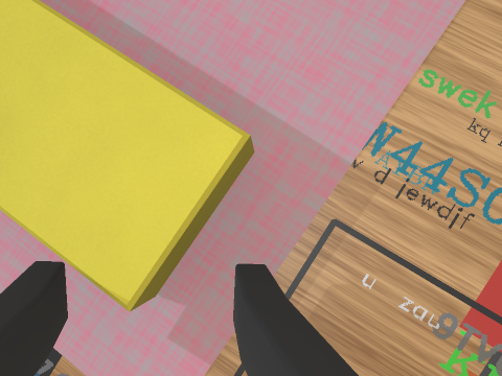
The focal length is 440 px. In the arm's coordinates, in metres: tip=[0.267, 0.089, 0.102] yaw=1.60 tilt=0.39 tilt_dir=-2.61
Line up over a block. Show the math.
Block: pixel (53, 131)
Spot straight below the gripper: (168, 283)
Gap right in the image ≈ -0.028 m
Gap up in the image ≈ 0.045 m
Image right, in the arm's axes = (cos(yaw), sin(yaw)) = (cos(1.60), sin(1.60)) = (-0.029, 1.000)
Image up, in the arm's axes = (-sin(yaw), cos(yaw)) = (-1.000, -0.029)
Move = gap right · image right + gap up · image up = -0.028 · (-0.029, 1.000) + 0.045 · (-1.000, -0.029) = (-0.044, -0.029) m
Target = tip + move = (0.267, 0.089) + (-0.044, -0.029) = (0.223, 0.060) m
Length of the move = √((-0.044)² + (-0.029)²) = 0.053 m
Lined up before the move (within 0.02 m)? 0.053 ≥ 0.02, so no
